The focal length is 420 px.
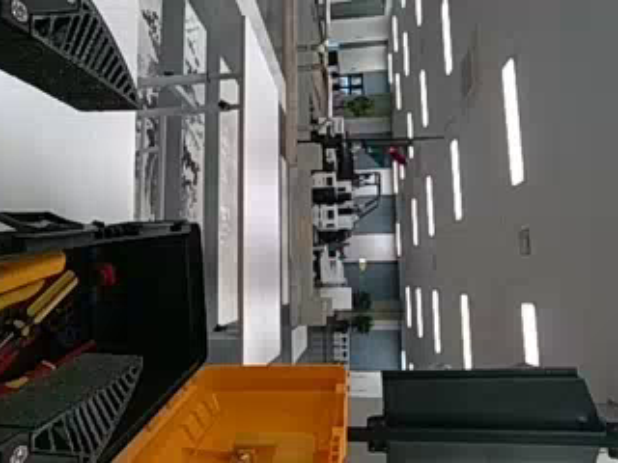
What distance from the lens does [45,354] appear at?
41.0cm

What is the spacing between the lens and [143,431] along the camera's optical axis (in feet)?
1.224

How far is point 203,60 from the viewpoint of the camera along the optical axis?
2.892m

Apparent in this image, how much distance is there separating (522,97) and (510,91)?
187 mm

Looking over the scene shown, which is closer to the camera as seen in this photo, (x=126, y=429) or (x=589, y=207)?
(x=126, y=429)

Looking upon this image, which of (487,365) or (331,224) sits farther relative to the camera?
(331,224)

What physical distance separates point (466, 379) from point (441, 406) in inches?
5.49

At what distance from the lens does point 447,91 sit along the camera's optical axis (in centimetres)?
687.2

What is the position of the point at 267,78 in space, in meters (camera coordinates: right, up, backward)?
(-0.171, 0.629, -1.706)

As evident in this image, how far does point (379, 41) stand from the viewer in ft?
29.994

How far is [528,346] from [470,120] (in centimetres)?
310.3

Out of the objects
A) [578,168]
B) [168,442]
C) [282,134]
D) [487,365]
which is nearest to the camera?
[168,442]

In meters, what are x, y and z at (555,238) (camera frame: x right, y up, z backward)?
(2.004, -0.054, -3.464)

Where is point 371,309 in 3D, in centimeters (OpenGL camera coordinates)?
(155.8, -195.4, -1055.8)

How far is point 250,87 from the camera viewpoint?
142.5 centimetres

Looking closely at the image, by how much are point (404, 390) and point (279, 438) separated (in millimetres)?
1290

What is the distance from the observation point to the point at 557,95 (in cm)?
336.7

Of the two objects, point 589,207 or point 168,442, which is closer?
point 168,442

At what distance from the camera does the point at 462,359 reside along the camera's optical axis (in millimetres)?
6402

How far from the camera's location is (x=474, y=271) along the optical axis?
5709mm

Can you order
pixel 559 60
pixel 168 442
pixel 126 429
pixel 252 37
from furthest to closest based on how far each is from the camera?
1. pixel 559 60
2. pixel 252 37
3. pixel 168 442
4. pixel 126 429

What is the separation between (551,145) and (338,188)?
605.3 cm

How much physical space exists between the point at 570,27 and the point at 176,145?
9.840 ft
